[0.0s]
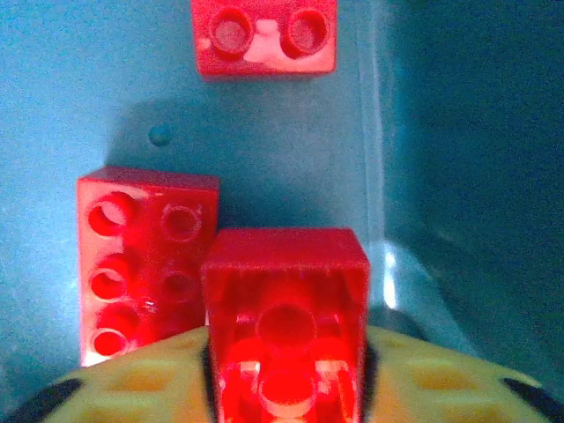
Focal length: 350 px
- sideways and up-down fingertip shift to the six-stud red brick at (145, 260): 3.5cm left / 2.5cm up
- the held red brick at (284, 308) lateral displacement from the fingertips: 0.1cm left
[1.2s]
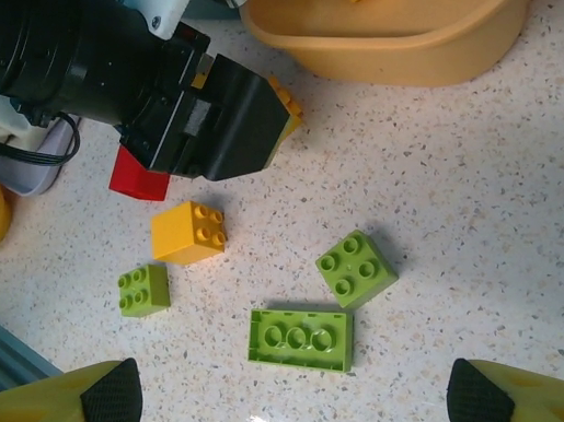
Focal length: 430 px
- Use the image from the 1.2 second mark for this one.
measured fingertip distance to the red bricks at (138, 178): 26.9cm
